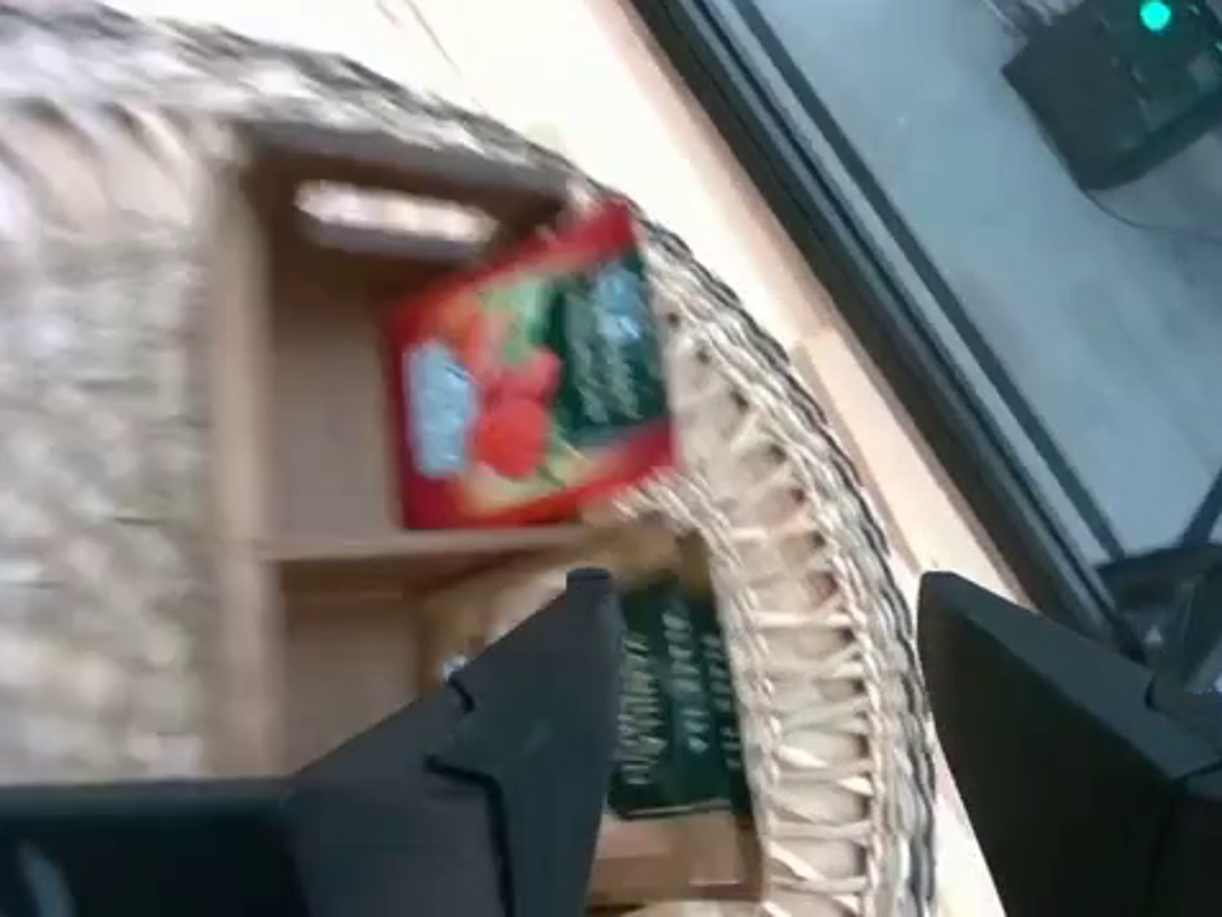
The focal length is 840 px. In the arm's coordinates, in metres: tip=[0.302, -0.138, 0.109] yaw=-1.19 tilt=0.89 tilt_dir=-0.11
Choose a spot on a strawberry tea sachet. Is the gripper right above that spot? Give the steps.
Strawberry tea sachet: pixel (531, 418)
Spot straight below the gripper: (483, 698)
Gap right in the picture ≈ -0.009 m, after correcting for the viewing angle (in raw pixels, the point is right of the landing spot)
Gap up in the picture ≈ 0.056 m
Picture right, in the arm's axes = (cos(yaw), sin(yaw)) = (cos(-1.19), sin(-1.19)) = (0.372, -0.928)
Picture up, in the arm's axes = (-sin(yaw), cos(yaw)) = (0.928, 0.372)
Move = gap right * picture right + gap up * picture up = -0.009 * (0.372, -0.928) + 0.056 * (0.928, 0.372) = (0.049, 0.029) m
Target = tip + move = (0.302, -0.138) + (0.049, 0.029) = (0.351, -0.109) m
Distance to move = sqrt(0.049^2 + 0.029^2) = 0.057 m
Lined up (within 0.02 m)? 0.057 >= 0.02, so no
